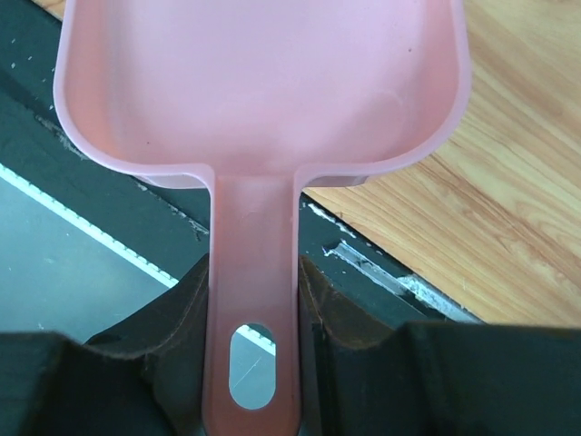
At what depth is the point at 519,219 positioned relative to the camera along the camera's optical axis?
25.7cm

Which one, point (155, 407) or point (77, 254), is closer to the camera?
point (155, 407)

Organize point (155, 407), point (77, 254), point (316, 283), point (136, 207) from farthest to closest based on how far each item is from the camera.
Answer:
point (77, 254)
point (136, 207)
point (316, 283)
point (155, 407)

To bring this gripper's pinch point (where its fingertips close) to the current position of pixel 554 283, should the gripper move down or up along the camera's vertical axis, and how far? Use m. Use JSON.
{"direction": "down", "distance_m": 0.027}

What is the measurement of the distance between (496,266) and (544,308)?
4.8 cm

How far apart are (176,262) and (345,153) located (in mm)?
202

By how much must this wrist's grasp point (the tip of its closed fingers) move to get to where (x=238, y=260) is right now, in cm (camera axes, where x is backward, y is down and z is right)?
(3.6, -0.5, 0.5)

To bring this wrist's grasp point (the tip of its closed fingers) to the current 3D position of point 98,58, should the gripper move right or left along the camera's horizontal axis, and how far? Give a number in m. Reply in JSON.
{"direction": "left", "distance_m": 0.044}

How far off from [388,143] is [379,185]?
129 mm

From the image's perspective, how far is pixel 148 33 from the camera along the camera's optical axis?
125mm

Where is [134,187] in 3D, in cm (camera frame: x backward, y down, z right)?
(-26.8, -2.2, -11.1)

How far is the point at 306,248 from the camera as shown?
28.0 centimetres

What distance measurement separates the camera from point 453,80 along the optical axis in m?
0.12

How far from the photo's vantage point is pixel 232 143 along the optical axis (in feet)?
0.44

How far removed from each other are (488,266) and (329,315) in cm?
22.3

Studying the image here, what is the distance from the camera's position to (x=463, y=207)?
257 mm

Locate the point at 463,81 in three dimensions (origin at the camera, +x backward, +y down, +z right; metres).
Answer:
(-0.120, -0.041, 0.051)

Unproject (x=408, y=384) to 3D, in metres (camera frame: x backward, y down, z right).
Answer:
(-0.047, 0.019, 0.014)

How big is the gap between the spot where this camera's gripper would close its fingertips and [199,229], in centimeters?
13.8

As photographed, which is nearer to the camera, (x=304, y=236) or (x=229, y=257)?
(x=229, y=257)

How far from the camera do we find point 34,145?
10.28 inches

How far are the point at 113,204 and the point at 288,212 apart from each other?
20.7 cm

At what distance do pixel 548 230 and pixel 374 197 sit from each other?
10.9 cm

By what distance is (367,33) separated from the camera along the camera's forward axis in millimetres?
128

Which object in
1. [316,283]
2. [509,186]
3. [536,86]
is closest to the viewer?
[316,283]

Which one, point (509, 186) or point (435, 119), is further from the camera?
point (509, 186)

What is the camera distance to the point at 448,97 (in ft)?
0.40
